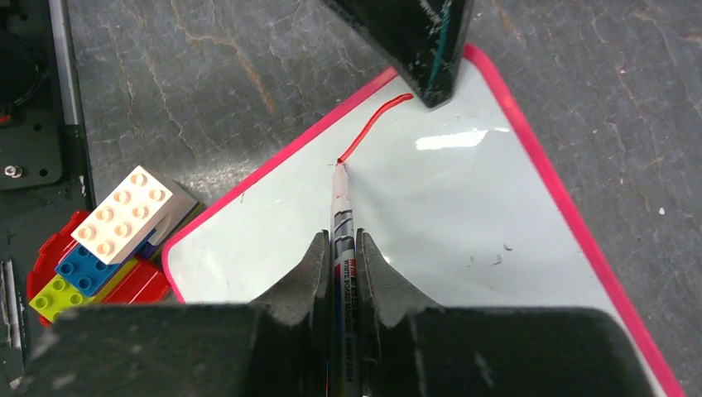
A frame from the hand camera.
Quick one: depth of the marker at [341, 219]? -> ~154 mm
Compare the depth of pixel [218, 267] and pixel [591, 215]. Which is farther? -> Pixel [591, 215]
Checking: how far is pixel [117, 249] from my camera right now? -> ~239 mm
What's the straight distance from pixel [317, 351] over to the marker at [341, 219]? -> ~73 mm
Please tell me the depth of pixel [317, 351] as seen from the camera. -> ~87 mm
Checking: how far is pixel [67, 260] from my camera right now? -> ~249 mm
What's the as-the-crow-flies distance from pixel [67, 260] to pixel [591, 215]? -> ~467 mm
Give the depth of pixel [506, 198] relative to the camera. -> ~153 mm
